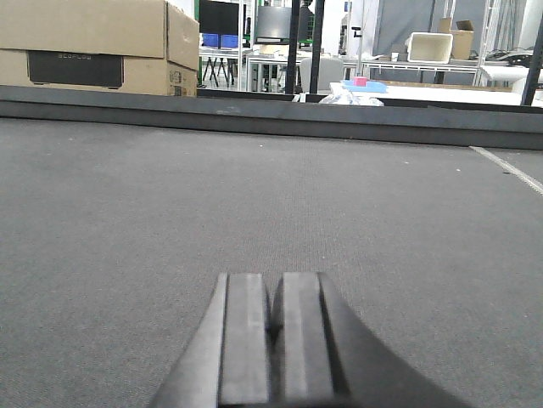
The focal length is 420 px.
1. Point <84, 68> or point <497, 338>, which one's closer?
point <497, 338>
2. Point <67, 124> or point <27, 263>, which one's closer?
point <27, 263>
3. Point <534, 246> or point <277, 321>, which one's closer?
point <277, 321>
4. Does point <489, 198> lie beyond 0.4m of the camera? Write 1 for yes and 0 for no.
1
5. For the log: distance between point <534, 246> and point <489, 198>, in meters? Roughly is fine. Number only.
0.17
